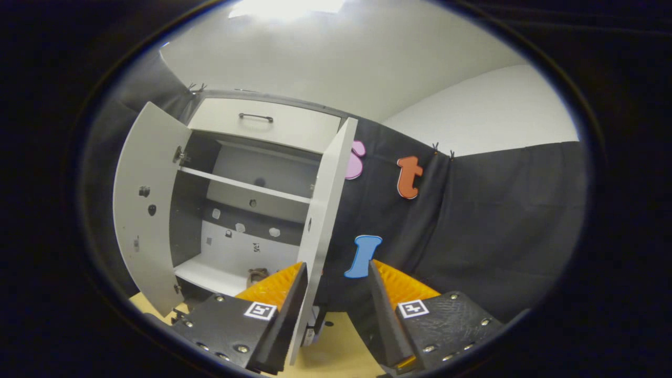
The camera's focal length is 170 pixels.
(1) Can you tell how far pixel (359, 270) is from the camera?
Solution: 793 mm
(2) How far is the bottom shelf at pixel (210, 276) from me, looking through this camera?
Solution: 476 mm
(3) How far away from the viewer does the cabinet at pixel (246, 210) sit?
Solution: 682 mm
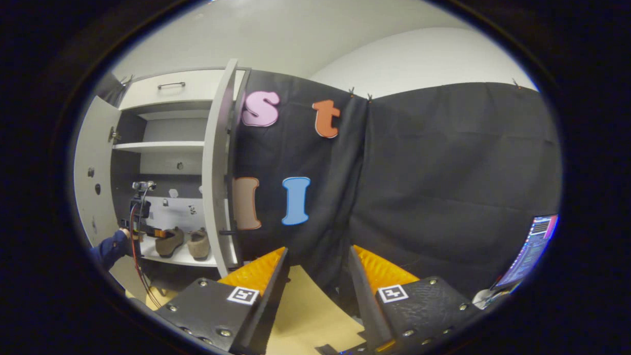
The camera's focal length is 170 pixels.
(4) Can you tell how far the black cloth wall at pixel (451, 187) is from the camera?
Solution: 510 mm
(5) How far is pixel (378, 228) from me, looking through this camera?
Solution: 786 mm
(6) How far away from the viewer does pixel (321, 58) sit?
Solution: 1737 mm
